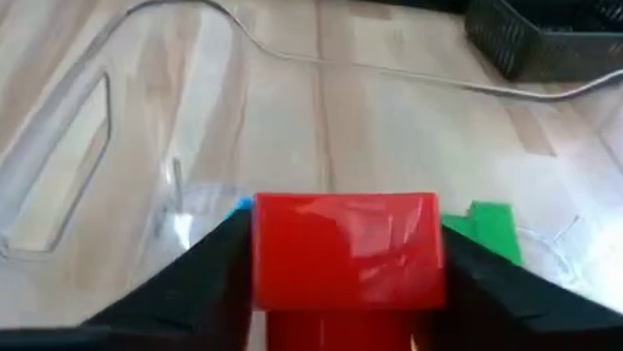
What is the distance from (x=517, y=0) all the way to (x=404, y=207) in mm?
443

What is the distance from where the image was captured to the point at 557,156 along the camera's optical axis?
1.086 ft

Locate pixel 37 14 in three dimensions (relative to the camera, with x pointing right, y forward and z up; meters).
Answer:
(-0.215, 0.343, 0.125)

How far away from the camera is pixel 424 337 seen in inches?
3.54

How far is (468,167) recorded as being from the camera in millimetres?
307

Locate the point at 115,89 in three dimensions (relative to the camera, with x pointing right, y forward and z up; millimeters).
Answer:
(-131, 298, 57)

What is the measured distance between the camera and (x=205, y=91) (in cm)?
31.3

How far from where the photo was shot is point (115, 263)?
21.5 centimetres

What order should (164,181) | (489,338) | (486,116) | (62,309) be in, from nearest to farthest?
(489,338), (62,309), (164,181), (486,116)

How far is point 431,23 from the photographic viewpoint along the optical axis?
0.440 metres

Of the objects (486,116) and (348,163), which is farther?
(486,116)

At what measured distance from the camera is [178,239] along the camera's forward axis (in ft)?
0.756

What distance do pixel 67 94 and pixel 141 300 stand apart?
27.0 centimetres

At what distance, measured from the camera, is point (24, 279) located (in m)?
0.201

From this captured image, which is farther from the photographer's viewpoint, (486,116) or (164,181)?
(486,116)

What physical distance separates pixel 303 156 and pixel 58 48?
196 millimetres

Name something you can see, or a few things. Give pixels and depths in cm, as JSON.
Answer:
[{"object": "red brick", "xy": [348, 259], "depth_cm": 8.1}]

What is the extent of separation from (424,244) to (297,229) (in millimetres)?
22
